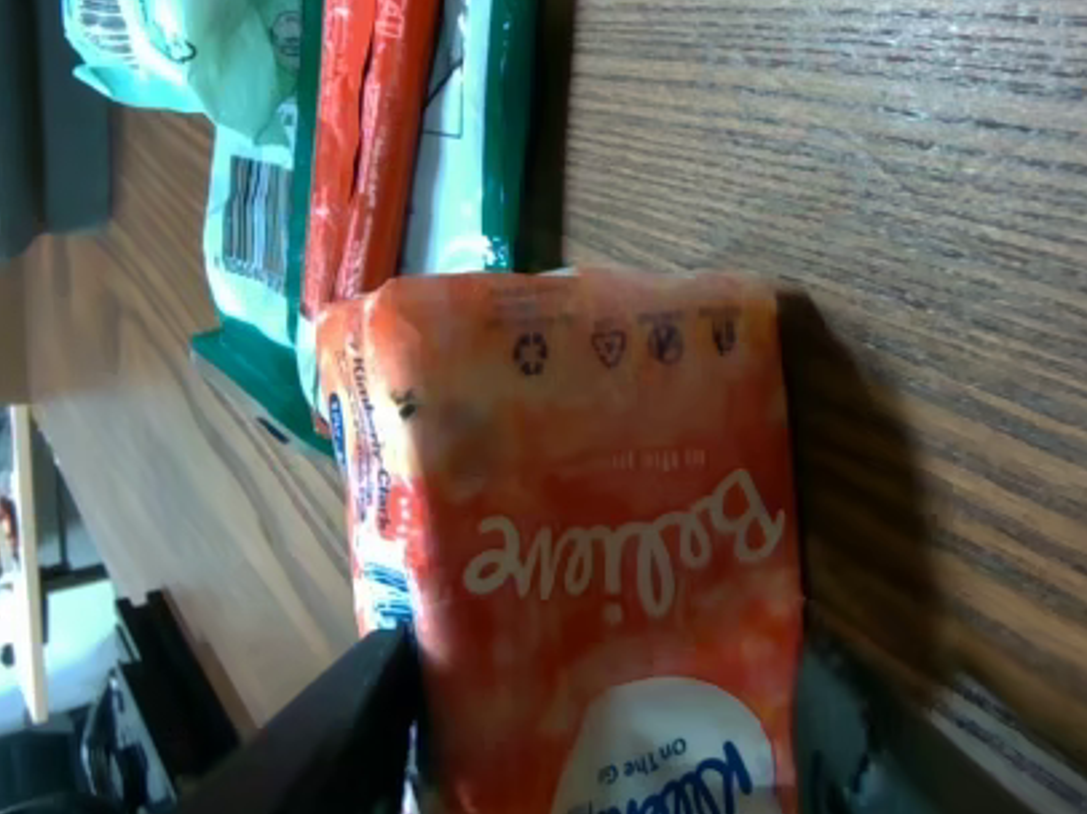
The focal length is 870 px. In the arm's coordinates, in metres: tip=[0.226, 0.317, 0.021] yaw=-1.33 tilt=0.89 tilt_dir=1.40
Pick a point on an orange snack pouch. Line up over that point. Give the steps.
Orange snack pouch: pixel (560, 411)
Where the gripper would land: (599, 670)
Error right in the image ≈ -0.002 m
Error up in the image ≈ 0.028 m
Image right, in the arm's axes = (cos(yaw), sin(yaw)) = (cos(-1.33), sin(-1.33)) = (0.238, -0.971)
Image up, in the arm's axes = (-sin(yaw), cos(yaw)) = (0.971, 0.238)
Move = error right · image right + error up · image up = -0.002 · (0.238, -0.971) + 0.028 · (0.971, 0.238) = (0.027, 0.009) m
Goal = tip + move = (0.226, 0.317) + (0.027, 0.009) = (0.253, 0.326) m
Distance to move = √(0.027² + 0.009²) = 0.028 m
Lined up before the move (within 0.02 m)? 0.028 ≥ 0.02, so no
